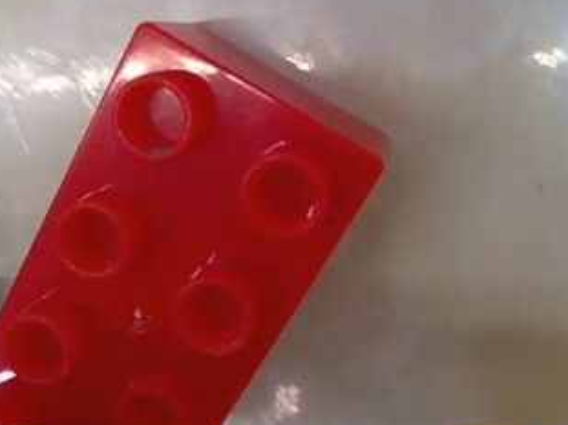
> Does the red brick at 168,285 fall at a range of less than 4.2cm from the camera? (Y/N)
N
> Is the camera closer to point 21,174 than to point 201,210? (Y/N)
N
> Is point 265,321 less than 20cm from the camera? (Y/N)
Y
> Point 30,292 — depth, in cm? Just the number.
8.9
